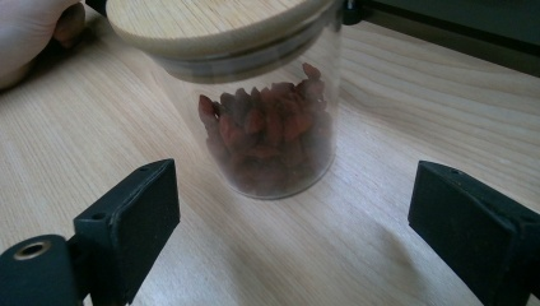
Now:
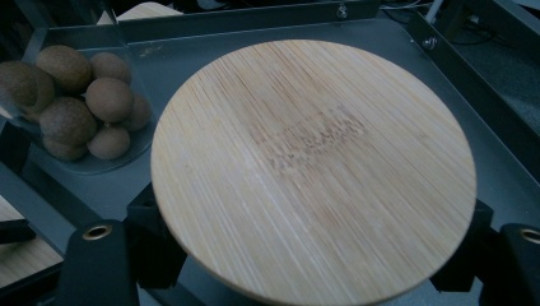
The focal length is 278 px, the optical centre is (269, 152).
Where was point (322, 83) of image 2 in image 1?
out of view
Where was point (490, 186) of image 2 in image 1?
out of view
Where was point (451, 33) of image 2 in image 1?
out of view
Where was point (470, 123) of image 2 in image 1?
out of view
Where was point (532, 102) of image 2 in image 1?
out of view
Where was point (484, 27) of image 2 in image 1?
out of view
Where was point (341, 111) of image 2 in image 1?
out of view
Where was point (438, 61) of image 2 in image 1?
out of view
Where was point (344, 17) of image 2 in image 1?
out of view
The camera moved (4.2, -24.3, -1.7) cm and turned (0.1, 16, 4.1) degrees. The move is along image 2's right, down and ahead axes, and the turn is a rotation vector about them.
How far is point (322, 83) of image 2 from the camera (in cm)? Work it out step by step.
Match in image 1: out of view, so can't triangulate
Depth by eye: about 6.9 cm
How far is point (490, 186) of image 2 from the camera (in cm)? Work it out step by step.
Match in image 1: out of view, so can't triangulate
Depth by eye: about 15.7 cm
